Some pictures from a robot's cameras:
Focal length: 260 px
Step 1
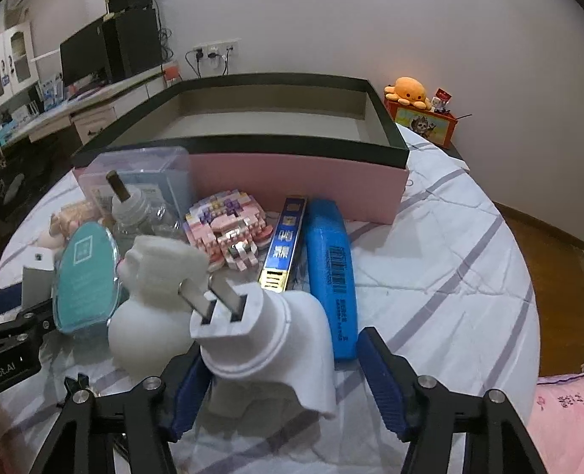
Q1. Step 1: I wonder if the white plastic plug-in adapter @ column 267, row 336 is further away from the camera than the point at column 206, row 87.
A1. no

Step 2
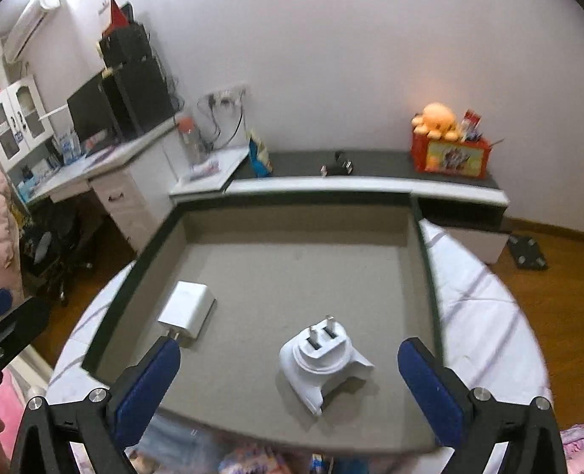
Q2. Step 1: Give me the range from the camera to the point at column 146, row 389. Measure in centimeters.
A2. 6.2 centimeters

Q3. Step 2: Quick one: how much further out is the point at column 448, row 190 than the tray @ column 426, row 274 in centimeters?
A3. 65.7 centimeters

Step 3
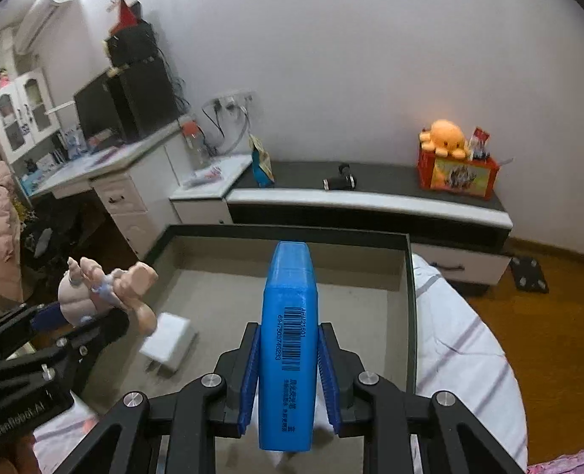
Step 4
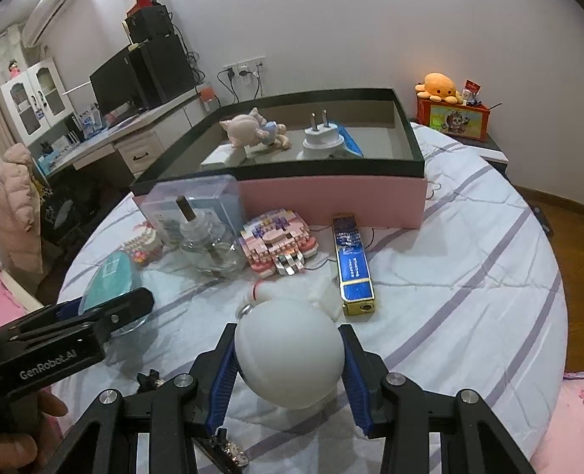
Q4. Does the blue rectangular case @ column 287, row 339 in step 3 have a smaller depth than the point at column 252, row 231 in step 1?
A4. yes

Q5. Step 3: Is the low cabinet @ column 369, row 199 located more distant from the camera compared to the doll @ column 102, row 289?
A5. yes

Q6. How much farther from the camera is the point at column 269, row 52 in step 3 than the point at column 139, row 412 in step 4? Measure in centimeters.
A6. 86.4 centimeters

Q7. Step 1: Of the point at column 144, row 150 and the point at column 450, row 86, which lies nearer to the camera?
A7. the point at column 144, row 150

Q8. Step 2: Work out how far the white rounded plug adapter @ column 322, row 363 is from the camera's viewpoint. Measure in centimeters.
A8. 13.9 centimeters

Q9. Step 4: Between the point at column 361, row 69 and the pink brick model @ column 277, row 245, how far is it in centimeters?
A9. 124.0 centimeters

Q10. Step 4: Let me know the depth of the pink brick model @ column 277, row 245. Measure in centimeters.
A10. 17.9 centimeters

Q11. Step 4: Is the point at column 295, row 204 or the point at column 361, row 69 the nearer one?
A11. the point at column 295, row 204

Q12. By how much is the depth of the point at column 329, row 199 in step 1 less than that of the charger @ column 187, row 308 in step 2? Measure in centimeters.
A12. 4.7 centimeters

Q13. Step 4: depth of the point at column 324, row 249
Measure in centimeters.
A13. 19.3 centimeters

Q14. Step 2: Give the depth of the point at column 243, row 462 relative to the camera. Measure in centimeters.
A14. 12.1 centimeters

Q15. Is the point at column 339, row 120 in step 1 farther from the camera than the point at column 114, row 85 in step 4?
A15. no

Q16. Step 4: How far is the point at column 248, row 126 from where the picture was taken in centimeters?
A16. 28.5 centimeters

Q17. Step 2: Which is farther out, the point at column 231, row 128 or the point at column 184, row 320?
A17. the point at column 231, row 128

